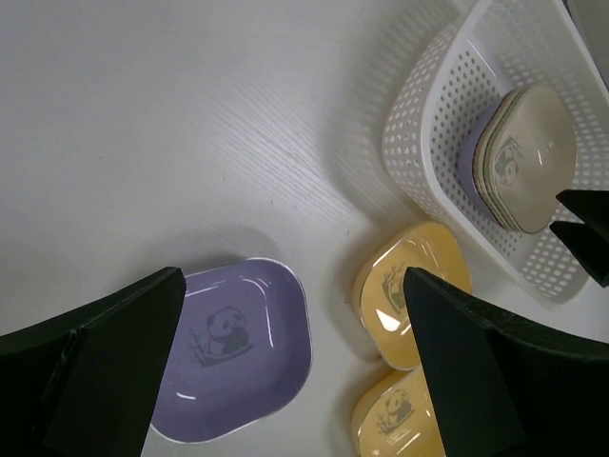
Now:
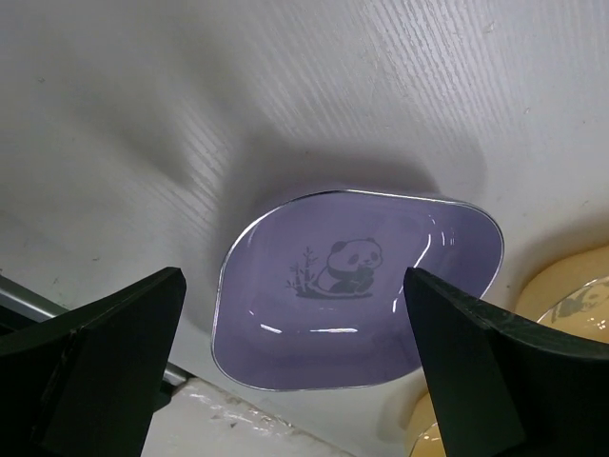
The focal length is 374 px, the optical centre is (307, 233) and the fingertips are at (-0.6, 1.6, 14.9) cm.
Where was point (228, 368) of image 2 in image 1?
[172, 435]
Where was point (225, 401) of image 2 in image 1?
out of view
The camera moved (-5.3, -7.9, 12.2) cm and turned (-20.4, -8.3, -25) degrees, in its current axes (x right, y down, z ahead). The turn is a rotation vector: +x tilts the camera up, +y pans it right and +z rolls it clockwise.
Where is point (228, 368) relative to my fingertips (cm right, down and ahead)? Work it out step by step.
In image 1: (172, 435)
Lens distortion: small
Without the rotation = (172, 435) rotated by (20.4, 8.3, 25) degrees = (203, 231)
Shift in y = 231 − 368 = -137 px
Pixels from centre = 231 − 233 = -2 px
Depth = (focal length × move down − pixels from centre × move ahead) / shift = (374 × (-7.9) − (-2) × 12.2) / (-137) = (-2954.6 − (-24.4)) / (-137) = -2930.2 / (-137) = 21.4 cm
Right of the camera = (x − centre x) × depth / focal length = (228 − 307) × 21.4 / 374 = -4.5 cm
Down from the camera = (y − centre y) × depth / focal length = (368 − 233) × 21.4 / 374 = 7.7 cm
From the fingertips = (right, down, depth) − fingertips = (-4.5, 7.7, 21.4) − (-0.6, 1.6, 14.9) = (-3.9, 6.1, 6.5) cm
If I closed now, would that point be between the fingertips? no
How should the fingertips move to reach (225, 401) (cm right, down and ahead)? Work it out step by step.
In image 1: out of view, so can't triangulate
Depth by eye ≈ 28.6 cm
Right of the camera = (x − centre x) × depth / focal length = (225 − 307) × 28.6 / 374 = -6.3 cm
Down from the camera = (y − centre y) × depth / focal length = (401 − 233) × 28.6 / 374 = 12.8 cm
From the fingertips = (right, down, depth) − fingertips = (-6.3, 12.8, 28.6) − (-0.6, 1.6, 14.9) = (-5.7, 11.2, 13.7) cm
If I closed now, would that point be between the fingertips? no
